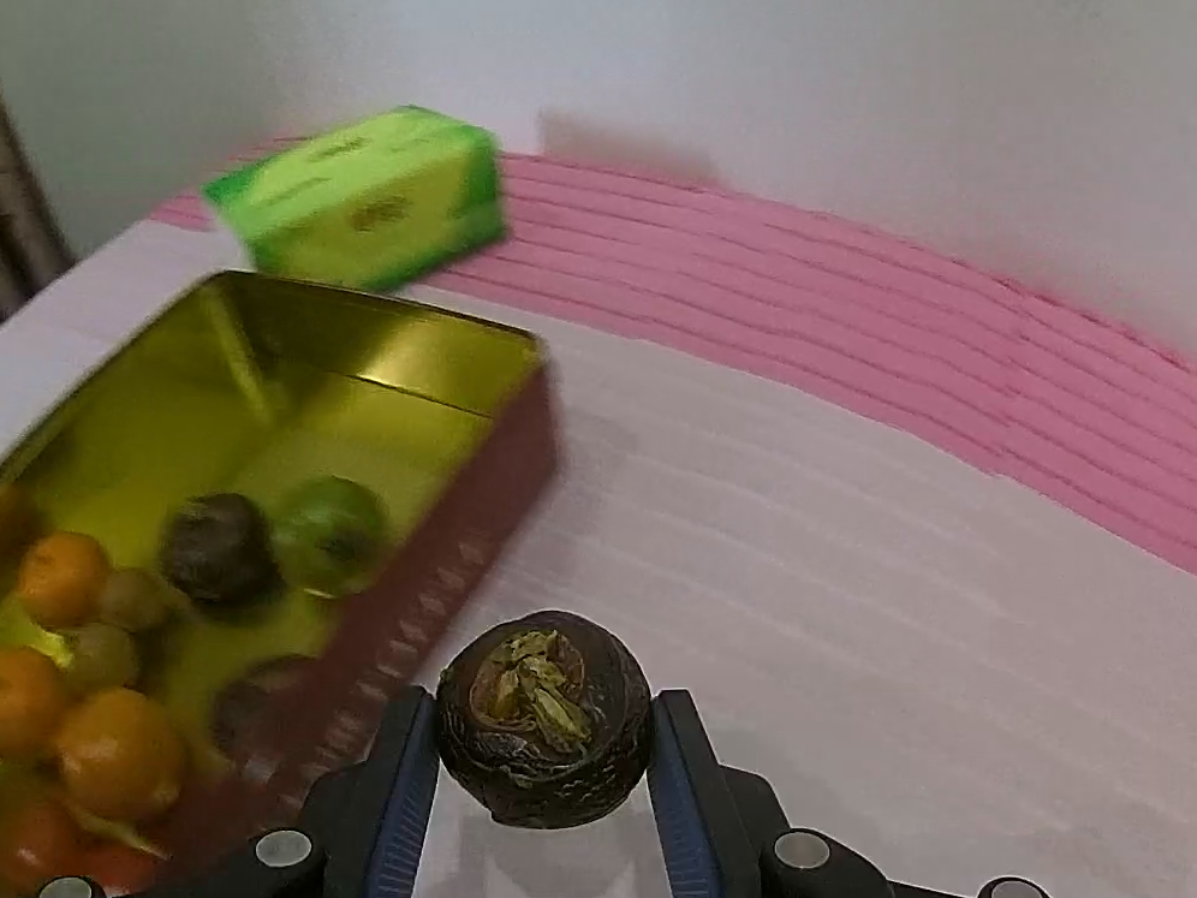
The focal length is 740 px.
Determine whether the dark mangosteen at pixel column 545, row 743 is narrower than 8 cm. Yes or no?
Yes.
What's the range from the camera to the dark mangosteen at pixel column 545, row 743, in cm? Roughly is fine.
11
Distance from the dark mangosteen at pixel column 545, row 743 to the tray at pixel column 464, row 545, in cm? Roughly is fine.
11
